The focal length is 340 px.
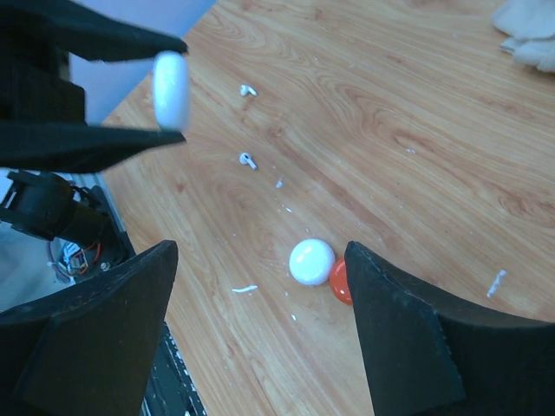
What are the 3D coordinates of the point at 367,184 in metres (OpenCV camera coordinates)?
(0.102, -0.024, 0.374)

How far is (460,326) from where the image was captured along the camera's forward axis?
0.062 metres

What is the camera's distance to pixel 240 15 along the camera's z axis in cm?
64.7

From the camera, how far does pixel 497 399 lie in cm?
5.7

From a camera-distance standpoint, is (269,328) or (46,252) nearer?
(269,328)

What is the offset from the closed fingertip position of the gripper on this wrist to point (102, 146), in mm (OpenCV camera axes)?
(-90, -53, 39)

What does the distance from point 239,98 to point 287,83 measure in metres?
0.085

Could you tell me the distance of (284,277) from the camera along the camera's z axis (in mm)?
375

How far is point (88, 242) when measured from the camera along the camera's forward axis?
0.532 meters

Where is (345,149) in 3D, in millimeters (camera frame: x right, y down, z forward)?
(85, -68, 407)

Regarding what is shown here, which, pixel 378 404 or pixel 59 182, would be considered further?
pixel 59 182

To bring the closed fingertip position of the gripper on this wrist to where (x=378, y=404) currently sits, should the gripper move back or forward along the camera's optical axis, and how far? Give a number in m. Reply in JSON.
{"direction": "back", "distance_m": 0.044}

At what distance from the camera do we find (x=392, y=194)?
1.167 feet

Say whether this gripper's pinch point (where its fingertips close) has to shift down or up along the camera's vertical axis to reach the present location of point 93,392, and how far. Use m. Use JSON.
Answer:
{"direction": "down", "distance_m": 0.024}

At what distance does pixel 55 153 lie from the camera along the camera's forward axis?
175 mm

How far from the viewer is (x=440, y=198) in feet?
1.084

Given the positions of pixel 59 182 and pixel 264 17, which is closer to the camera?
pixel 59 182

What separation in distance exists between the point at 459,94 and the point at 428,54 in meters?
0.077

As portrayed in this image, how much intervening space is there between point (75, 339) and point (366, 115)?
1.313ft

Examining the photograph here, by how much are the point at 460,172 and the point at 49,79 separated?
34.8 centimetres

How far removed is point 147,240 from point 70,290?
440mm

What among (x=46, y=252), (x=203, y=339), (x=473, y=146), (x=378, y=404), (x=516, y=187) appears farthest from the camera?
(x=46, y=252)

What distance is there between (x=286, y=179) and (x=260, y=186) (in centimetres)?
3.8

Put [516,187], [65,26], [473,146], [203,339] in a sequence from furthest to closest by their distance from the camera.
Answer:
[203,339]
[473,146]
[516,187]
[65,26]

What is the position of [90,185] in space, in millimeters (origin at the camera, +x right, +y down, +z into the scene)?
(-354, -40, 644)

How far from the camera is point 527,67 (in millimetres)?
343

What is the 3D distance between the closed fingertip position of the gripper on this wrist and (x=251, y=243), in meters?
0.268
